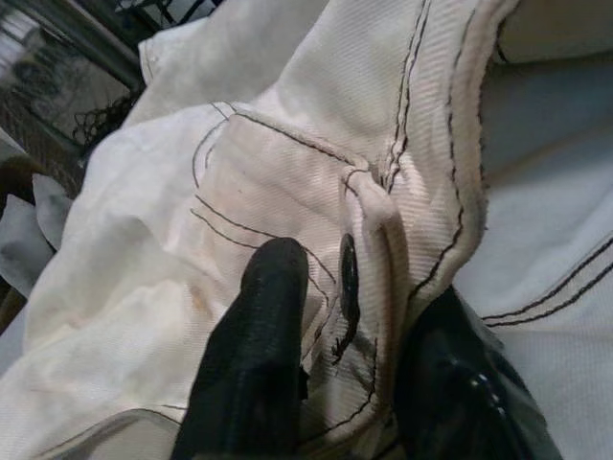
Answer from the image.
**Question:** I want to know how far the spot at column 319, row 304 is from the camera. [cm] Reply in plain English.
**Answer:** It's 10.3 centimeters away.

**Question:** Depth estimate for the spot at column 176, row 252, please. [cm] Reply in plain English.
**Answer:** It's about 14.4 centimeters away.

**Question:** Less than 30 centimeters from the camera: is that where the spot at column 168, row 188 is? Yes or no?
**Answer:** Yes

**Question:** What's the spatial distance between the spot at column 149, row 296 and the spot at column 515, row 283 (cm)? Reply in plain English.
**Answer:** roughly 11.8 centimeters

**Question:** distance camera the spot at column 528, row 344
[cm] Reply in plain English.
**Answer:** It's roughly 9.5 centimeters from the lens.

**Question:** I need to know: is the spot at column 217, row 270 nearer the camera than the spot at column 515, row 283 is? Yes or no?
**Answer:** No

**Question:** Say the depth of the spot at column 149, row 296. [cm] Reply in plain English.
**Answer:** The spot at column 149, row 296 sits about 13.9 centimeters away.

